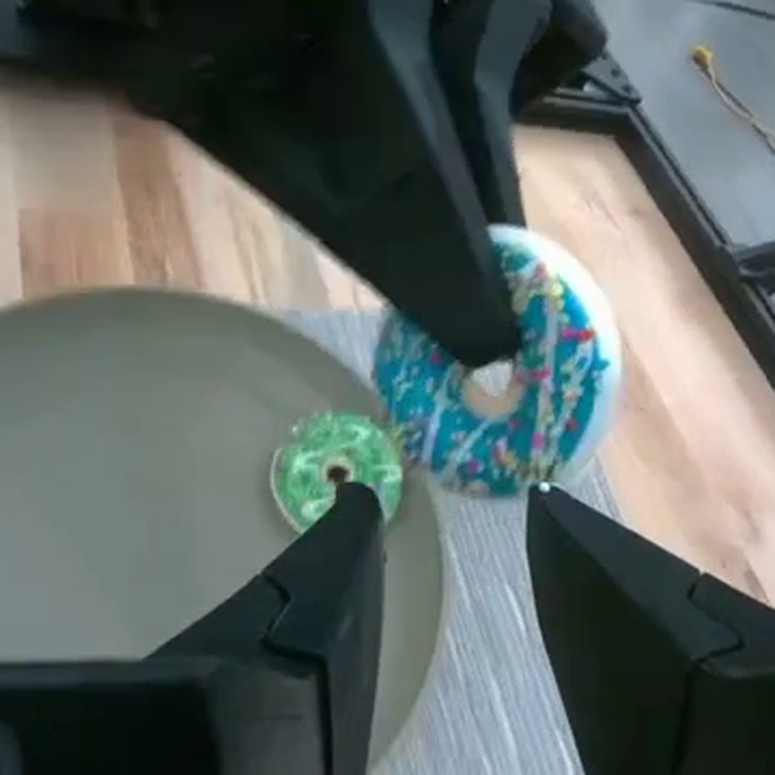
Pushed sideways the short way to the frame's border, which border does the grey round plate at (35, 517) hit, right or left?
Left.
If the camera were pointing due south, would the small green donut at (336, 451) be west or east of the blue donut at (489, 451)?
East.
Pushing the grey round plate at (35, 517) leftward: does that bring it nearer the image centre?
No.
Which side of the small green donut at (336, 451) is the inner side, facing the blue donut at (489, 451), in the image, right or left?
Right.
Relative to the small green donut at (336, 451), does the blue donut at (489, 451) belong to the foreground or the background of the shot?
The foreground.
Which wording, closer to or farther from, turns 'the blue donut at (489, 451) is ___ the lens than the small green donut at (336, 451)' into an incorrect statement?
Farther from.
